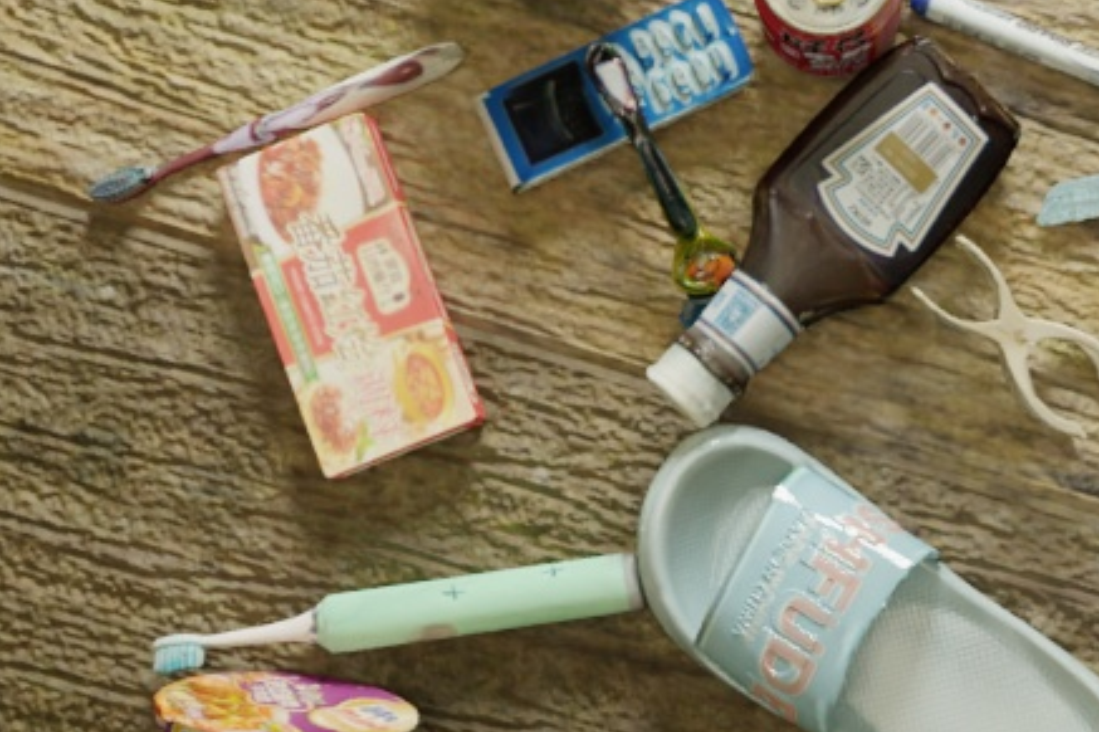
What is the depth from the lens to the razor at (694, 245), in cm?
103.2
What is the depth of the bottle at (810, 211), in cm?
101.7
